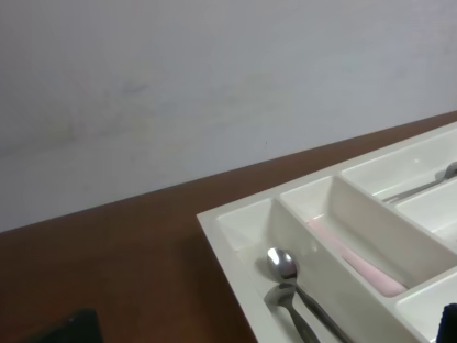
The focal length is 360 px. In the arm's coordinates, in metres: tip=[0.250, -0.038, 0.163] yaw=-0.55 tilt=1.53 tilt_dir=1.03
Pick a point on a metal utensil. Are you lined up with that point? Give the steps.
Metal utensil: pixel (279, 258)
Where the gripper would land if lowered straight down: below the image
Offset right in the image ~ -0.019 m
Offset up in the image ~ 0.223 m
Image right, in the arm's axes = (cos(yaw), sin(yaw)) = (cos(-0.55), sin(-0.55)) = (0.853, -0.523)
Image up, in the arm's axes = (-sin(yaw), cos(yaw)) = (0.523, 0.853)
Move = offset right * image right + offset up * image up = -0.019 * (0.853, -0.523) + 0.223 * (0.523, 0.853) = (0.100, 0.200) m
Target = tip + move = (0.250, -0.038) + (0.100, 0.200) = (0.350, 0.162) m
Distance to move = sqrt(0.100**2 + 0.200**2) = 0.224 m
Lined up (within 0.02 m)? 0.224 >= 0.02, so no
